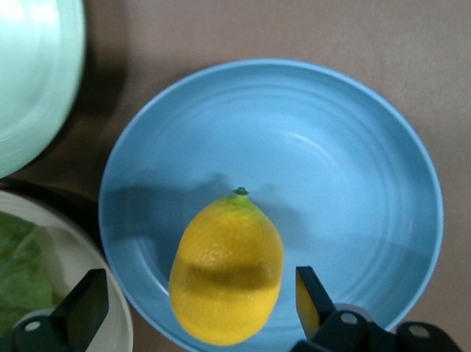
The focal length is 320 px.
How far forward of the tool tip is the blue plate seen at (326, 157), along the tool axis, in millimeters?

36mm

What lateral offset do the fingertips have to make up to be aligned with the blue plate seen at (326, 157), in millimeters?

74mm right

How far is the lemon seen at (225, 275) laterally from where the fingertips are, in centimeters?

1.2cm right

